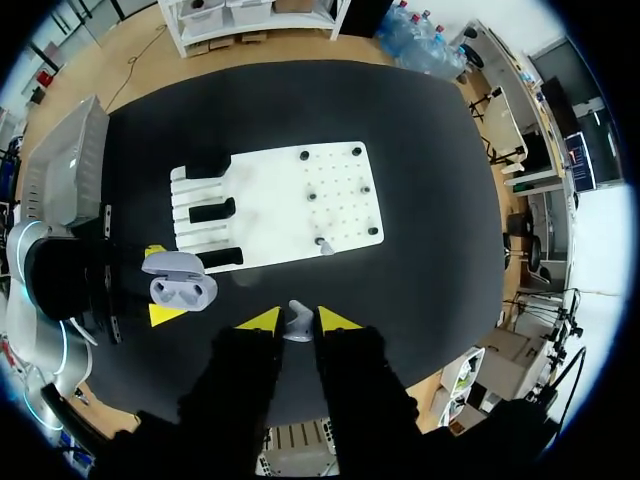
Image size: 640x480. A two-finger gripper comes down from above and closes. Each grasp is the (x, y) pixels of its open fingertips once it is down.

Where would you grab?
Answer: [[309, 253], [332, 239]]

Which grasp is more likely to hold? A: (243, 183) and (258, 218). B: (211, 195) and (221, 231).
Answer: B

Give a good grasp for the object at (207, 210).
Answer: [[213, 198], [218, 229]]

